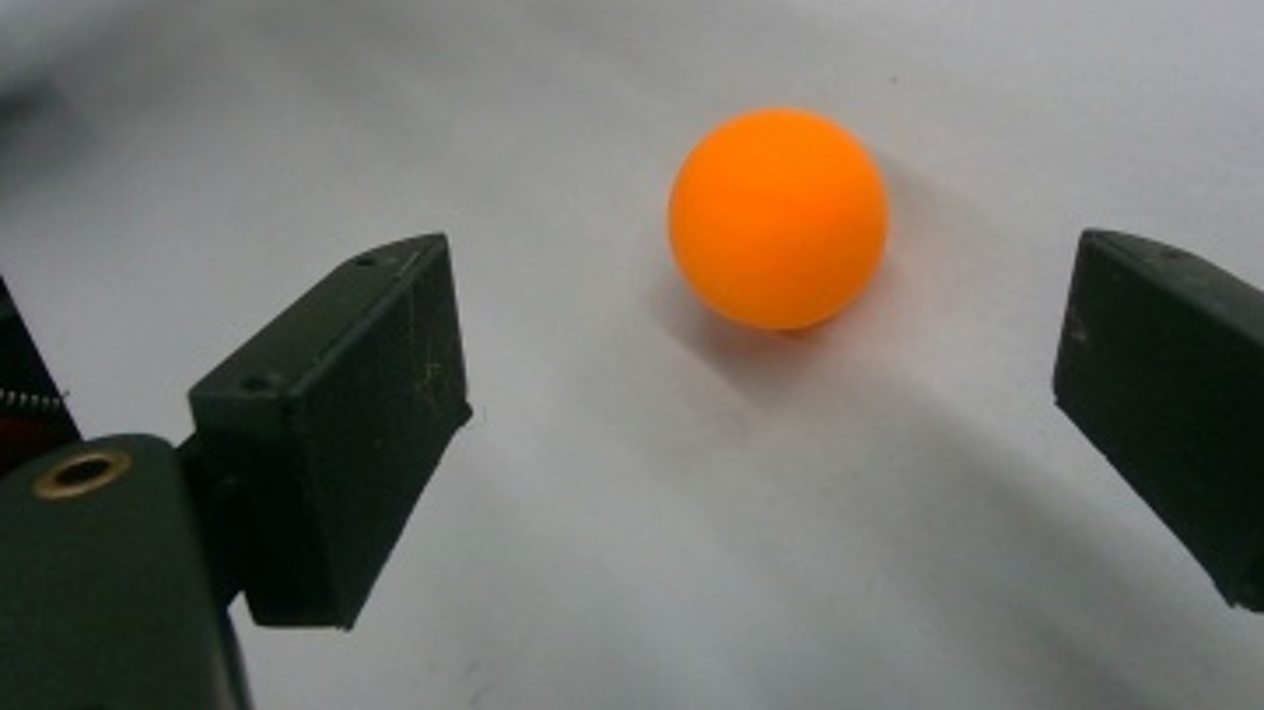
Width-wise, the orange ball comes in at 1.5 inches.
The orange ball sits 5.0 inches from the camera.
